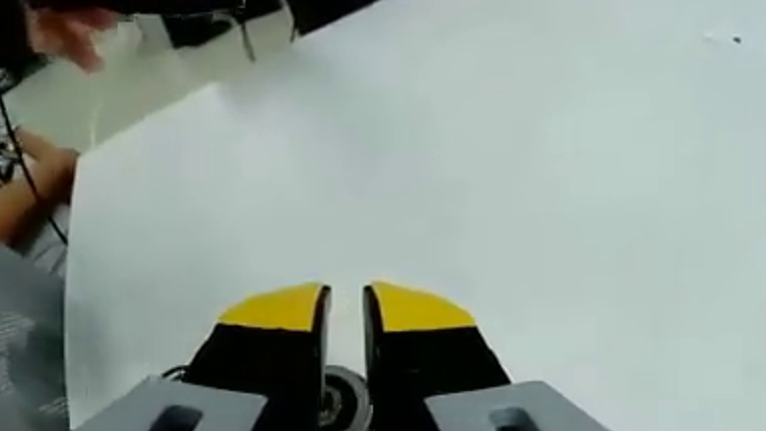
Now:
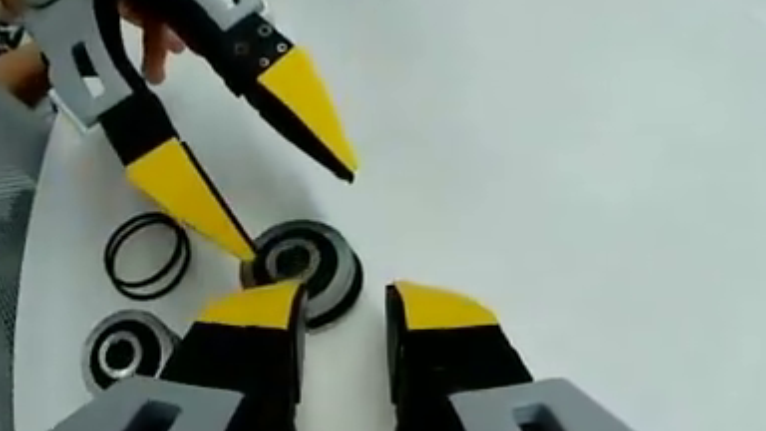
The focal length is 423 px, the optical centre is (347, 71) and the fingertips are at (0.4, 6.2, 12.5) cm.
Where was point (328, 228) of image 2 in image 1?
[347, 372]
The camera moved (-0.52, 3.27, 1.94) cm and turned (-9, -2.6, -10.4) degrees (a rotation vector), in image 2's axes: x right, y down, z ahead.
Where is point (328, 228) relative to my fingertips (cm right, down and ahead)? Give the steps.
In image 1: (347, 372)
Lens distortion: too large to triangulate
Depth ≈ 14.8 cm
Right of the camera ≈ -0.7 cm
Down from the camera ≈ 5.8 cm
From the fingertips = (right, down, depth) - fingertips = (-0.7, 5.8, 14.8) - (0.4, 6.2, 12.5) = (-1.1, -0.4, 2.3) cm
Is that point where the fingertips would close? no
